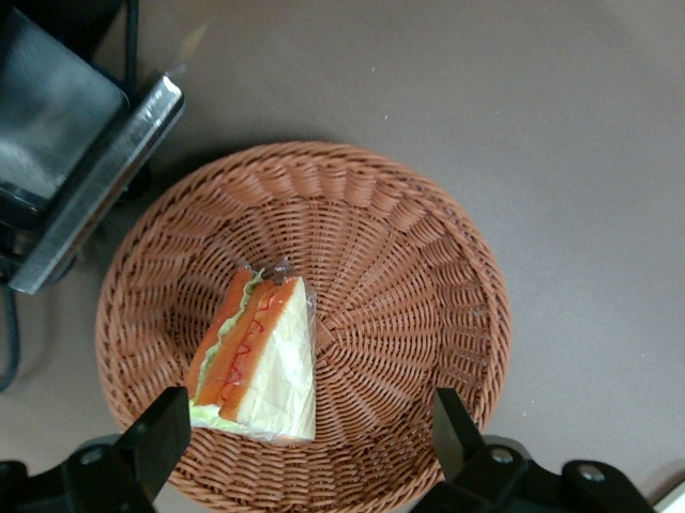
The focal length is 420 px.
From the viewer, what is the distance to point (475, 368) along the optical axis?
314 millimetres

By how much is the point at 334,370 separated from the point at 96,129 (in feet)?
0.773

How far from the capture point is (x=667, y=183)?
346 millimetres

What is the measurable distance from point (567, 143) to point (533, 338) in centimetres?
16.7

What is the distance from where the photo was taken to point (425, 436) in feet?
1.102

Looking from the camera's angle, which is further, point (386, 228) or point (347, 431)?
point (347, 431)

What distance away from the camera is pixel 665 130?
1.106 feet

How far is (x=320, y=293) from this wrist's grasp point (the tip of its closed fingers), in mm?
160

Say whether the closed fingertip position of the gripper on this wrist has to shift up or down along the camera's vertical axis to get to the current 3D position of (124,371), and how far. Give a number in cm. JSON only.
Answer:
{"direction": "down", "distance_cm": 2.5}

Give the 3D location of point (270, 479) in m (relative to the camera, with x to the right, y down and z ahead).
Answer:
(-0.061, 0.177, 0.337)

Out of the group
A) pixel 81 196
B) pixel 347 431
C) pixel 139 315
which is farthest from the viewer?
pixel 347 431

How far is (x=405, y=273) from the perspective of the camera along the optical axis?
0.326 meters

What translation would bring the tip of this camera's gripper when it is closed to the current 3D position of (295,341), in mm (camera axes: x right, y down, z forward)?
(-20, 0, 110)

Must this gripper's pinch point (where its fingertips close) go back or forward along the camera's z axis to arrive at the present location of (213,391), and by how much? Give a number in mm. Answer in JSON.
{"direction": "forward", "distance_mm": 59}

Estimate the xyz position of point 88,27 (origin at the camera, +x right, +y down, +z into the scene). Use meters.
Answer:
(-0.169, -0.155, 0.272)

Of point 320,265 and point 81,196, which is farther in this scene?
point 320,265

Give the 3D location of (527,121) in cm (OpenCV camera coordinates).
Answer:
(14.4, -11.2, 32.7)

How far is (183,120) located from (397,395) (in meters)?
0.275

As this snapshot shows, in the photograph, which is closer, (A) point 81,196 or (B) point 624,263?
(A) point 81,196

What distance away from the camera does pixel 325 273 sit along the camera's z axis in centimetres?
31.9

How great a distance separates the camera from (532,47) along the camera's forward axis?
31.6 centimetres

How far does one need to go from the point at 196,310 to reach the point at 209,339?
70 mm

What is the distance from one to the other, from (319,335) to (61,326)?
0.683ft

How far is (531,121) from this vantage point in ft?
1.074

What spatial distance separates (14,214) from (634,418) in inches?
20.83

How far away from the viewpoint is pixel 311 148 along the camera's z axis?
265mm

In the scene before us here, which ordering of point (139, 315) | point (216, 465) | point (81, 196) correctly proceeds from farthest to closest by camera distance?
1. point (216, 465)
2. point (139, 315)
3. point (81, 196)
